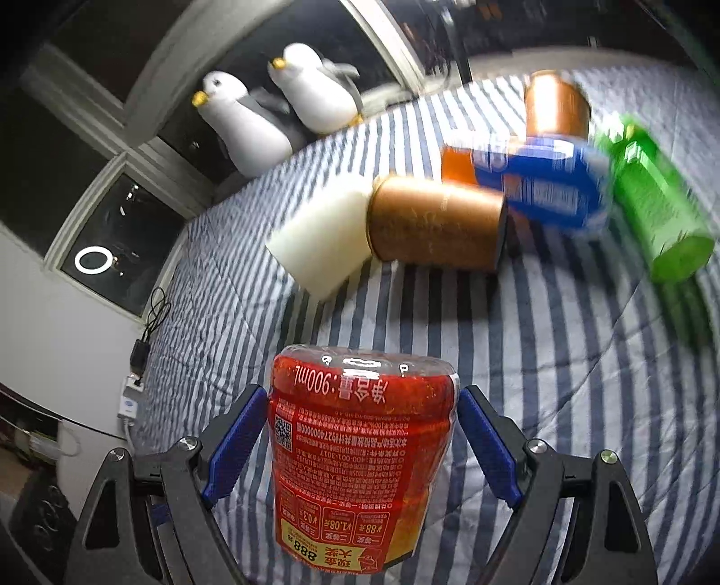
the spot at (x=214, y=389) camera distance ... 29.5 centimetres.
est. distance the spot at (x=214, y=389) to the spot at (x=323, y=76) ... 52.6 centimetres.
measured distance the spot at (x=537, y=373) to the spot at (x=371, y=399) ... 11.7 centimetres.
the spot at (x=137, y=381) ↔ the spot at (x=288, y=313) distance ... 49.5 centimetres.
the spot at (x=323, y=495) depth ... 8.2 centimetres.
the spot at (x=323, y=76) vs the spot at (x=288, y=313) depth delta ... 7.7 centimetres.
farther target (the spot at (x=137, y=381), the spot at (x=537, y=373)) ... The spot at (x=137, y=381).
